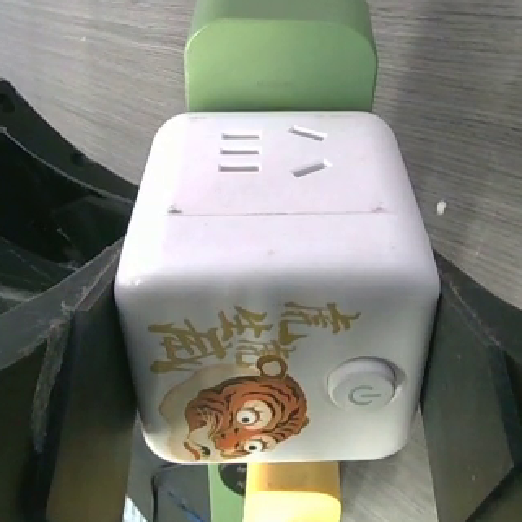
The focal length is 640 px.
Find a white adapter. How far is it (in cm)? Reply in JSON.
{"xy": [278, 291], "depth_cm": 10.3}
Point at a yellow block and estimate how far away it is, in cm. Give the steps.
Position in the image: (300, 495)
Edge pixels: (244, 513), (340, 513)
Apparent span = 340 - 244 = 96 px
True span ~ 2.8 cm
Depth = focal length * true span / apparent span = 640 * 2.8 / 96 = 18.7 cm
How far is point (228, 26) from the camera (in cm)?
14.5
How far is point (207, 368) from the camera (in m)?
0.110
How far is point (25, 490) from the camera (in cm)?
7.1
